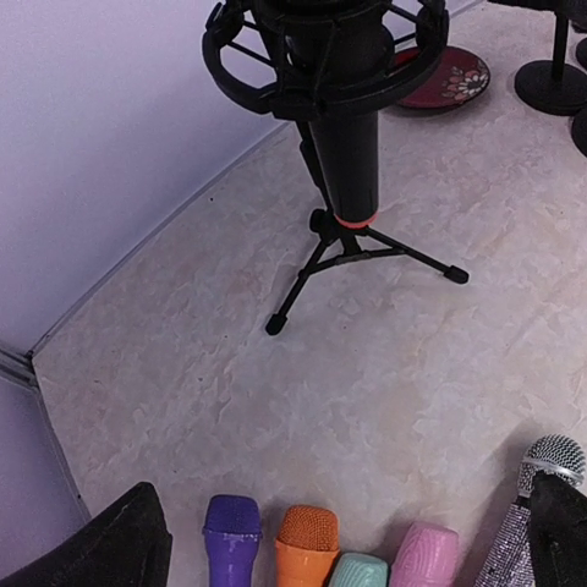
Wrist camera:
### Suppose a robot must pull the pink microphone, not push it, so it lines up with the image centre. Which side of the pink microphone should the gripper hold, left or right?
Left.

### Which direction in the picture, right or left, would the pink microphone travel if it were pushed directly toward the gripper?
Left.

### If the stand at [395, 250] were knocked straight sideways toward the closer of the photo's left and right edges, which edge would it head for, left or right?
Right.

